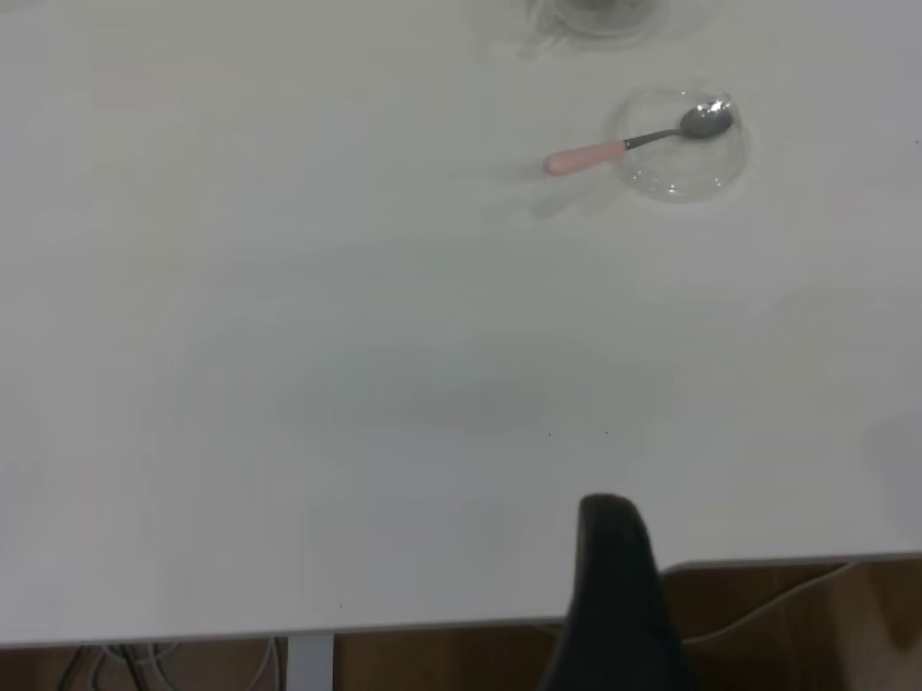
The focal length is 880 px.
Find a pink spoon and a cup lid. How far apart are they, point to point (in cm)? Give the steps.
Pink spoon: at (582, 157), depth ≈ 56.6 cm
Cup lid: at (682, 143), depth ≈ 57.0 cm
Gap across the image ≈ 6.5 cm
Depth gap = 57.0 − 56.6 = 0.4 cm
Straight-line distance = √(gap across the image² + depth gap²) = √(6.5² + 0.4²) = 6.5 cm
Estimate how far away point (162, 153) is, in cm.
57.5
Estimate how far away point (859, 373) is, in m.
0.503
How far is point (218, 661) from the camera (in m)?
1.185
